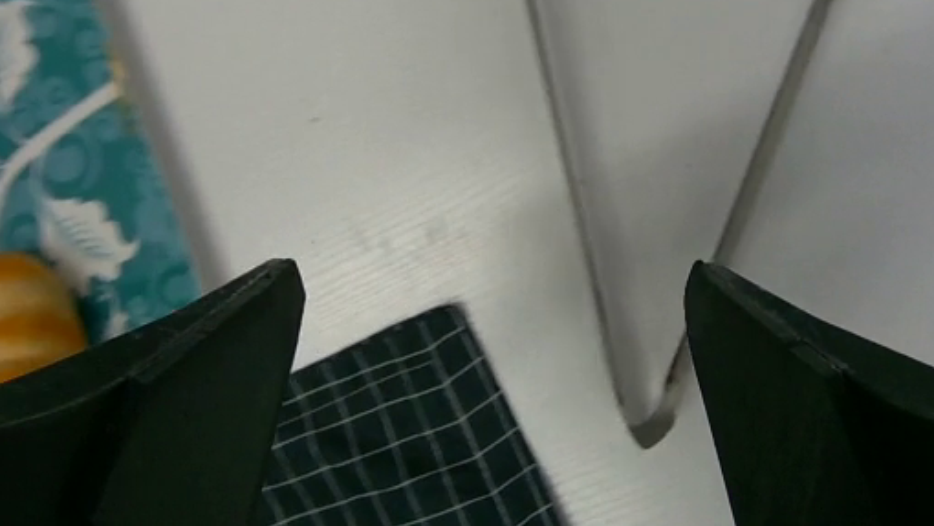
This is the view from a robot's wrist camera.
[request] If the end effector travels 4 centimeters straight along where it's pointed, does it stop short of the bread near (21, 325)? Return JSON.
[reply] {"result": true}
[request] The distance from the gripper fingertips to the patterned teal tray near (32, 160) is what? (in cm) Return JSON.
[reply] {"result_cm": 29}
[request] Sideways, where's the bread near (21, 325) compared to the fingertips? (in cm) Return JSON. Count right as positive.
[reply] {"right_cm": -20}
